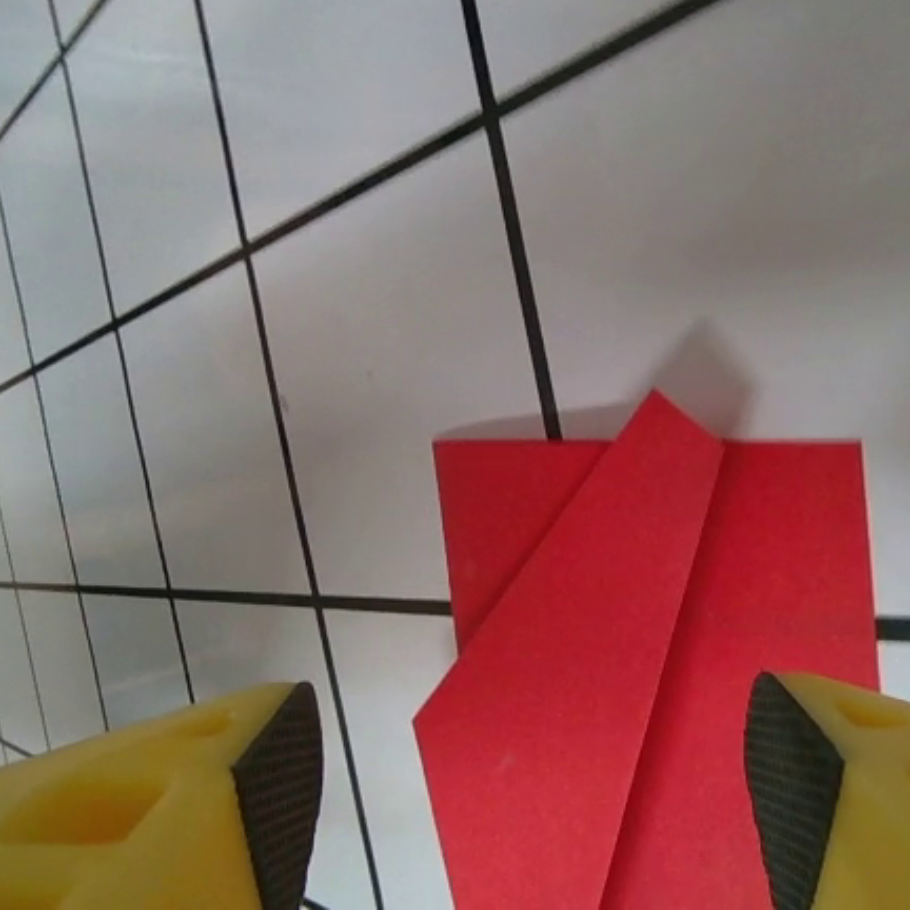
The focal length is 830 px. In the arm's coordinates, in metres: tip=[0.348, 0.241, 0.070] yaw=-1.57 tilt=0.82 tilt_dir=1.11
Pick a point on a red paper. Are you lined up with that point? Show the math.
Red paper: at (531, 729)
Going straight down, the gripper lands at: (781, 587)
Offset right in the image ≈ -0.052 m
Offset up in the image ≈ -0.041 m
Image right, in the arm's axes = (cos(yaw), sin(yaw)) = (cos(-1.57), sin(-1.57)) = (0.001, -1.000)
Image up, in the arm's axes = (-sin(yaw), cos(yaw)) = (1.000, 0.001)
Move = offset right × image right + offset up × image up = -0.052 × (0.001, -1.000) + (-0.041) × (1.000, 0.001) = (-0.041, 0.052) m
Target = tip + move = (0.348, 0.241) + (-0.041, 0.052) = (0.307, 0.293) m
Distance to move = √((-0.041)² + 0.052²) = 0.066 m
Lined up (within 0.02 m)? 0.066 ≥ 0.02, so no
